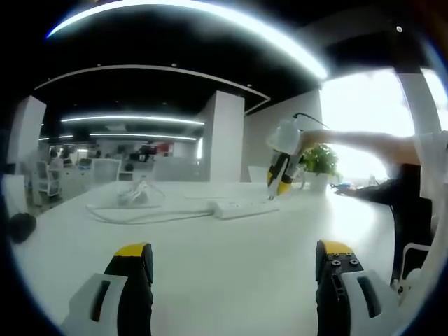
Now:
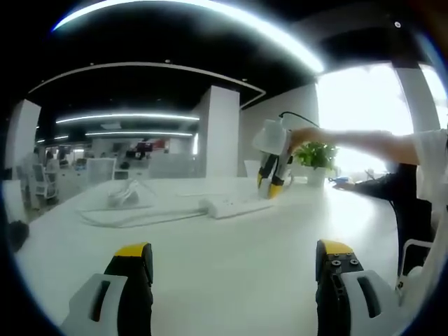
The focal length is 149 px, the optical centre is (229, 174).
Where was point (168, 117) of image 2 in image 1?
[173, 121]
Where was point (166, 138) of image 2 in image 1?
[170, 142]
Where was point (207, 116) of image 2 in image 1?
[212, 121]
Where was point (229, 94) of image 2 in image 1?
[234, 100]
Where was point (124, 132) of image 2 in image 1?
[128, 134]
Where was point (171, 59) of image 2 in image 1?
[178, 63]
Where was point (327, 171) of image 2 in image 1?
[330, 177]
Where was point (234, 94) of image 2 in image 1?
[239, 100]
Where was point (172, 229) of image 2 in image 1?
[181, 228]
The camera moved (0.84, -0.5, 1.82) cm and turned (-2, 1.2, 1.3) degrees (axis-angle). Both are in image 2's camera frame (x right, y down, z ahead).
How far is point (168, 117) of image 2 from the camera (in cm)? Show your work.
In image 1: (173, 121)
Lens distortion: too large to triangulate
Estimated depth ≈ 392.7 cm
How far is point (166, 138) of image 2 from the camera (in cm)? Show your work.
In image 1: (170, 142)
Lens distortion: too large to triangulate
Estimated depth ≈ 405.5 cm
